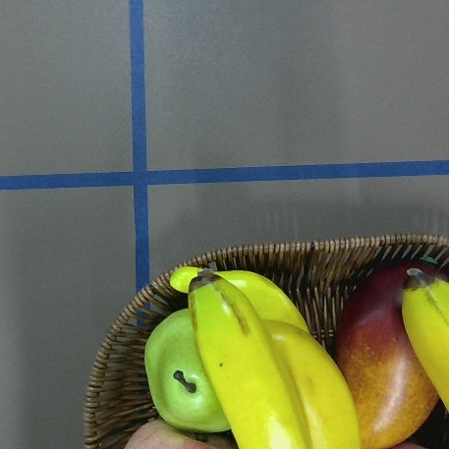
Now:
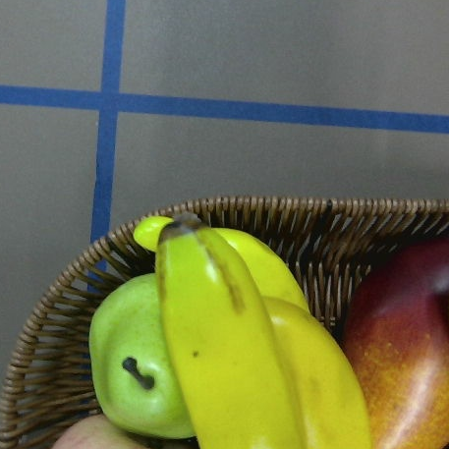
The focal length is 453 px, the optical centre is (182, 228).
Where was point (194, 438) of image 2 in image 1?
[229, 430]
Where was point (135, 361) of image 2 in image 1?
[181, 372]
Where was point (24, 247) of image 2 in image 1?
[85, 295]
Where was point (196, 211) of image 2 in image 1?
[214, 259]
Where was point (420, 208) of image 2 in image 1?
[382, 242]
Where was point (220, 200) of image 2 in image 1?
[231, 250]
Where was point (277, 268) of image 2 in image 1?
[278, 297]
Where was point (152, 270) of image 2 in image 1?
[186, 306]
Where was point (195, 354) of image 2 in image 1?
[220, 365]
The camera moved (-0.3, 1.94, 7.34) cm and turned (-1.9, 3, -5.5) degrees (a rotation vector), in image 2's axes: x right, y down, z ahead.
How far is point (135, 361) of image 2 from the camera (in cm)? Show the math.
Same point in image 1: (181, 372)
Lens distortion: small
Without the rotation = (181, 372) rotated by (1.9, -3, 5.5) degrees = (144, 354)
Parallax in x = 144 - 135 = 9 px, too small to triangulate
Estimated depth ≈ 16.3 cm
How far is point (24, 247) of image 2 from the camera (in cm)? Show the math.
Same point in image 1: (85, 295)
Lens distortion: small
Without the rotation = (85, 295) rotated by (1.9, -3, 5.5) degrees = (55, 270)
Parallax in x = 55 - 24 = 31 px
Pixels from centre = 55 - 182 = -127 px
Depth = (focal length × move right - pixels from centre × move ahead) / parallax = (453 × (-0.3) - (-127) × 7.34) / 31 = (-135.9 - (-932.18)) / 31 = 796.28 / 31 = 25.7 cm
